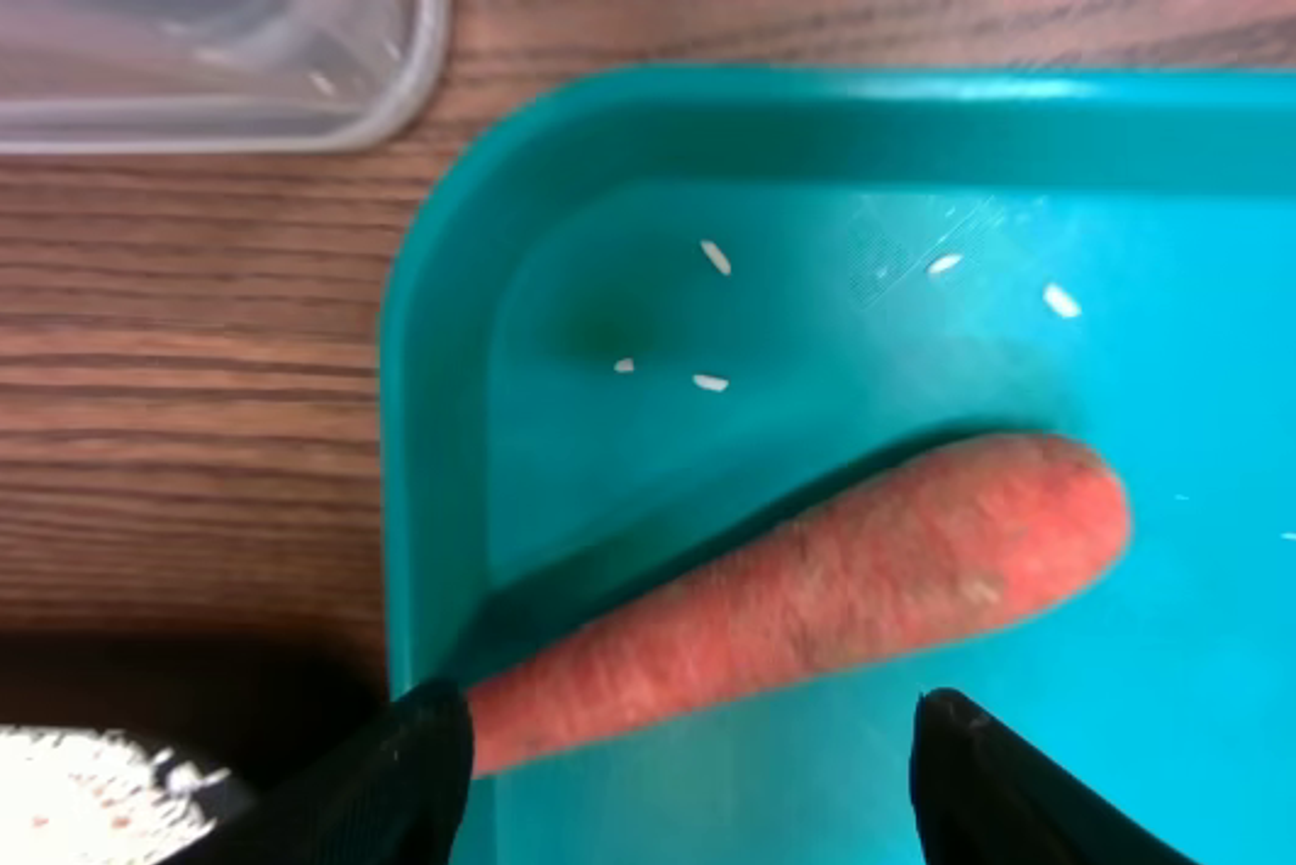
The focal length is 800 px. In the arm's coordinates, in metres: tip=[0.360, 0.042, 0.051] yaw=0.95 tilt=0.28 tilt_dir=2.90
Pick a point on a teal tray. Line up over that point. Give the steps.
Teal tray: at (439, 366)
Spot straight below the gripper: (707, 626)
Gap right in the picture ≈ -0.047 m
Gap up in the picture ≈ 0.038 m
Picture right, in the arm's axes = (cos(yaw), sin(yaw)) = (cos(0.95), sin(0.95)) = (0.582, 0.813)
Picture up, in the arm's axes = (-sin(yaw), cos(yaw)) = (-0.813, 0.582)
Move = gap right × picture right + gap up × picture up = -0.047 × (0.582, 0.813) + 0.038 × (-0.813, 0.582) = (-0.058, -0.016) m
New position = tip + move = (0.360, 0.042) + (-0.058, -0.016) = (0.302, 0.026) m
Distance to move = √((-0.058)² + (-0.016)²) = 0.060 m
Already lined up (within 0.02 m)? 0.060 ≥ 0.02, so no
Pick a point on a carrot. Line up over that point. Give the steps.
Carrot: at (839, 598)
Spot straight below the gripper: (707, 626)
Gap right in the picture ≈ 0.020 m
Gap up in the picture ≈ 0.006 m
Picture right, in the arm's axes = (cos(yaw), sin(yaw)) = (cos(0.95), sin(0.95)) = (0.582, 0.813)
Picture up, in the arm's axes = (-sin(yaw), cos(yaw)) = (-0.813, 0.582)
Move = gap right × picture right + gap up × picture up = 0.020 × (0.582, 0.813) + 0.006 × (-0.813, 0.582) = (0.007, 0.020) m
New position = tip + move = (0.360, 0.042) + (0.007, 0.020) = (0.367, 0.062) m
Distance to move = √(0.007² + 0.020²) = 0.021 m
Already lined up (within 0.02 m)? 0.021 ≥ 0.02, so no
